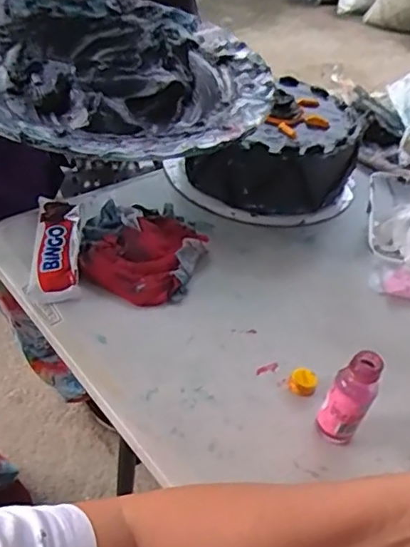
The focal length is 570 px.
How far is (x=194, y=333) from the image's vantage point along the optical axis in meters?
0.52

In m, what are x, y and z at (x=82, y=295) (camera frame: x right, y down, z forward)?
(-0.118, 0.022, 0.537)

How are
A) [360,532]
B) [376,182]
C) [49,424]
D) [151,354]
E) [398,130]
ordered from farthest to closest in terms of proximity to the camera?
[49,424] > [398,130] > [376,182] > [151,354] > [360,532]

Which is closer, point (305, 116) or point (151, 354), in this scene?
point (151, 354)

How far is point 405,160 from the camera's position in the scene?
0.79 m

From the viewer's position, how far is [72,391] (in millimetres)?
1153

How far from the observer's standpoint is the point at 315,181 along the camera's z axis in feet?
2.18

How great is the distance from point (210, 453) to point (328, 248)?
0.31 m

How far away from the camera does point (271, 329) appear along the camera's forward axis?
54.8 centimetres

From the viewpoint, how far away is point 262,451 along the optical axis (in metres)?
0.44

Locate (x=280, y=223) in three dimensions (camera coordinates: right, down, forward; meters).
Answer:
(0.086, -0.056, 0.680)

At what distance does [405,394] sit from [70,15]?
0.41m

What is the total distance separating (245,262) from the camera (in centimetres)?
61.8

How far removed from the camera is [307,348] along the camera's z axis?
0.53 m

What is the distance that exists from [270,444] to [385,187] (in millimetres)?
366

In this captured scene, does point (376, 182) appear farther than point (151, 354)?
Yes

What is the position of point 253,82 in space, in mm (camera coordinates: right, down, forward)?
(32, -129, 402)

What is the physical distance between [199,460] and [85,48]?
0.32 metres

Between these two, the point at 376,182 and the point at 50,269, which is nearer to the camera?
the point at 50,269

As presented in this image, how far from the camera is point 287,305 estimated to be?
57.7 cm

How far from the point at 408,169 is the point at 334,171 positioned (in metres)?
0.16

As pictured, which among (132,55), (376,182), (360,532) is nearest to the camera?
(360,532)

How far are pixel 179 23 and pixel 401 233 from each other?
1.127 ft
